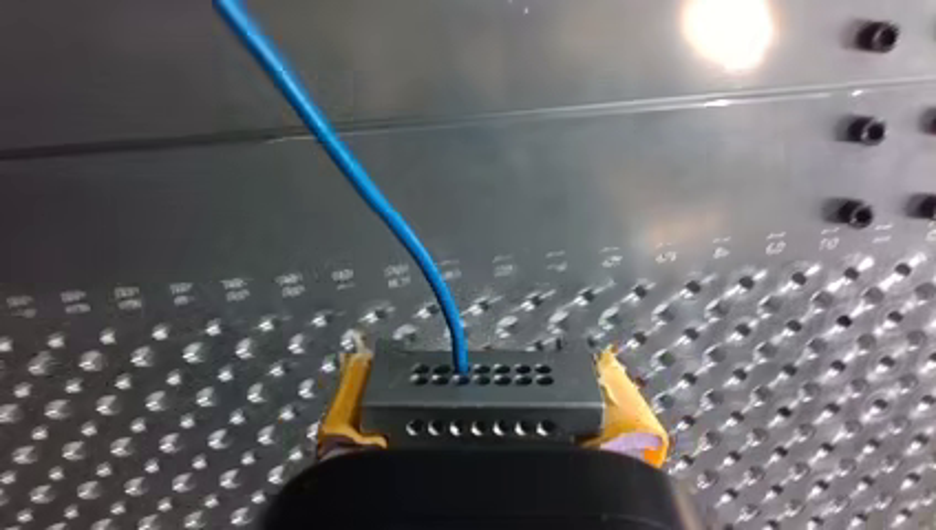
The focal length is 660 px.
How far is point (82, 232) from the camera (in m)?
0.235
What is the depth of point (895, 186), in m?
0.238
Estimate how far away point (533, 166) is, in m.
0.231
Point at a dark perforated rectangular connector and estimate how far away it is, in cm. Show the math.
Position in the image: (524, 398)
Edge pixels: (365, 394), (601, 394)
Size in the image = 601 - 365 = 236 px
Actual size ≈ 4.0 cm
Distance from the camera = focal length × actual size / size in the image = 660 × 4.0 / 236 = 11.2 cm
